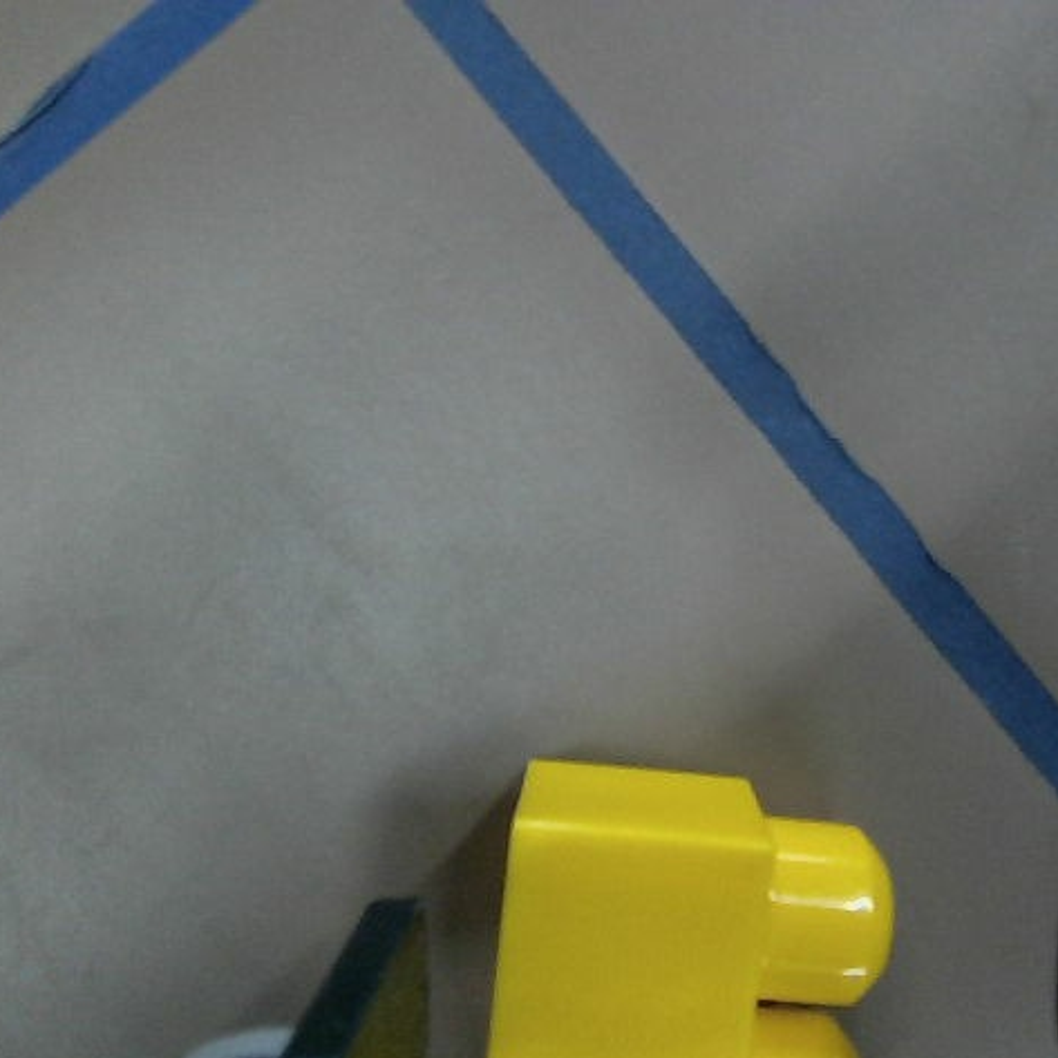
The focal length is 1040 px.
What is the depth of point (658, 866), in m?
0.145
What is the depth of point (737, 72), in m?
0.169
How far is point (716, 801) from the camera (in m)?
0.160
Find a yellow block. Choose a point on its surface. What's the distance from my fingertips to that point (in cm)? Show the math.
Where the fingertips would meet: pixel (750, 913), depth ≈ 16.0 cm
Yellow block: pixel (667, 907), depth ≈ 14.6 cm
Ahead = object depth − fingertip depth = 14.6 − 16.0 = -1.4 cm
Right of the fingertips ≈ -1.3 cm
Down from the fingertips ≈ -0.6 cm
Total distance = √(ahead² + right² + down²) = √((-1.4)² + (-1.3)² + (-0.6)²) = 2.0 cm
